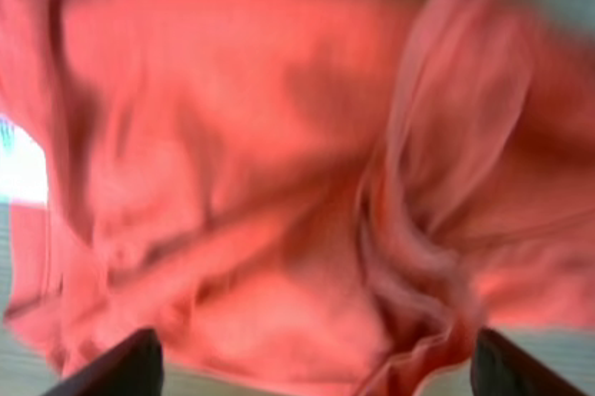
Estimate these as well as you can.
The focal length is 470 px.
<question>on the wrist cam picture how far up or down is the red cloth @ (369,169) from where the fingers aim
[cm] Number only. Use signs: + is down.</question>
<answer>-0.4</answer>
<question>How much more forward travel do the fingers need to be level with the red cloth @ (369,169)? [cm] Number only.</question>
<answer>8.2</answer>
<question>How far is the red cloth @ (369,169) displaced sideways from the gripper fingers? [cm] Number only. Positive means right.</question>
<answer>+1.8</answer>
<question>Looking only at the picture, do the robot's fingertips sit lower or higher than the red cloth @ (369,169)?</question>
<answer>lower</answer>
